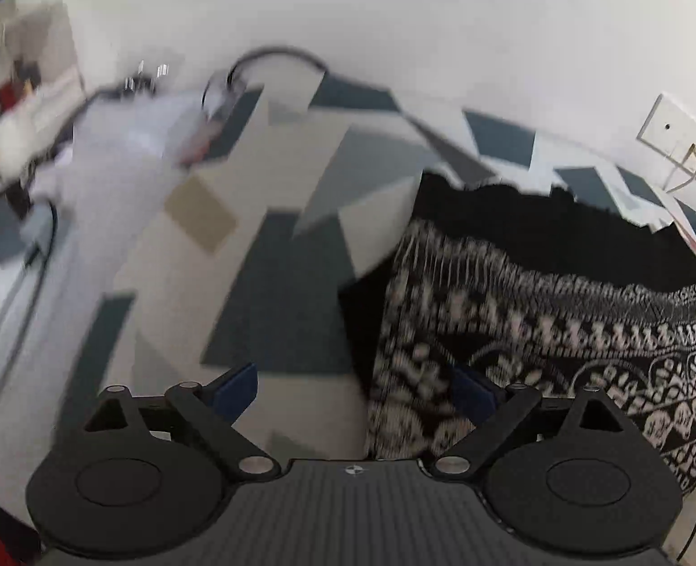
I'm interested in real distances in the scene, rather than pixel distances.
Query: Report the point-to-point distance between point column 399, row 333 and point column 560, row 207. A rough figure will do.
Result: Around 219mm.
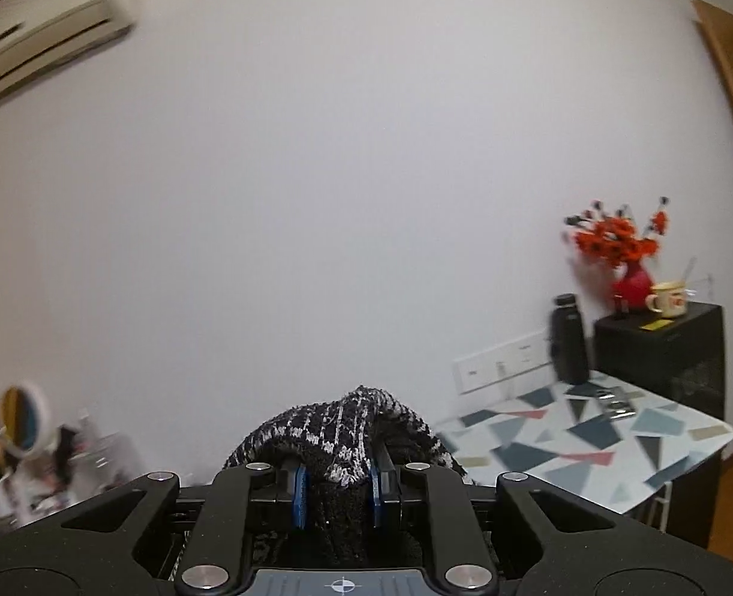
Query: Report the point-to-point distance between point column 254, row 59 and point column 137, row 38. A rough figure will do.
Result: Around 364mm.
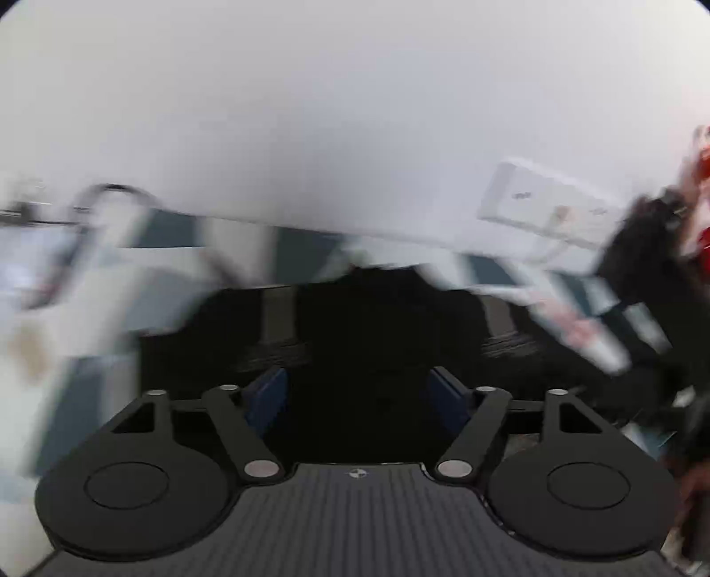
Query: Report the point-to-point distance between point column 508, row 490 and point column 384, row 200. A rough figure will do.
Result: Around 429mm.
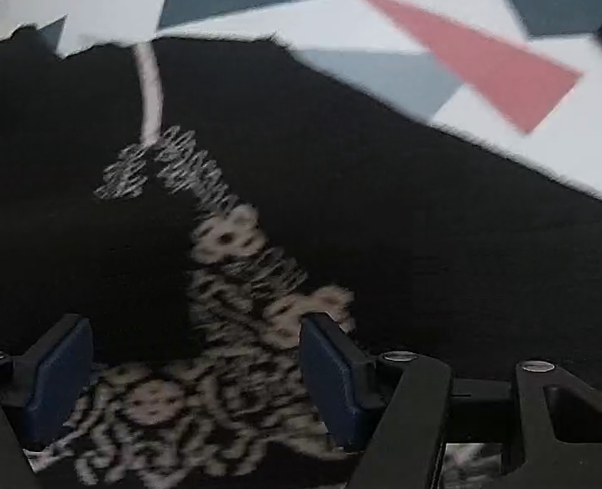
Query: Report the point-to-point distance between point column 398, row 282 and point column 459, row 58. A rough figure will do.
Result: Around 132mm.
